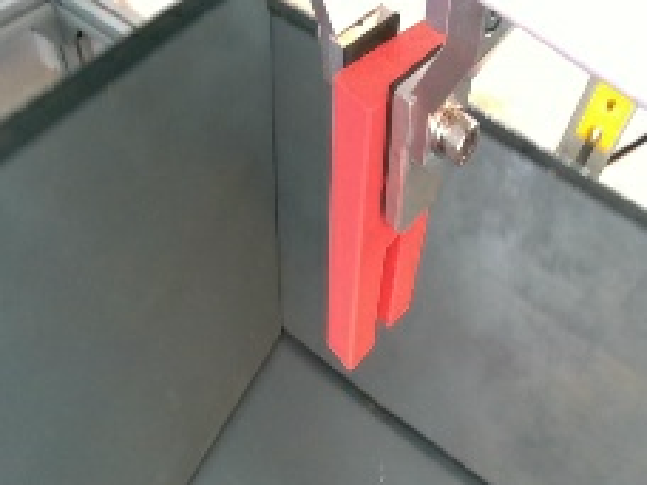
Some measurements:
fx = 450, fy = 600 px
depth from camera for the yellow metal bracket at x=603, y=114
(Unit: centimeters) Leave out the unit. 38.3
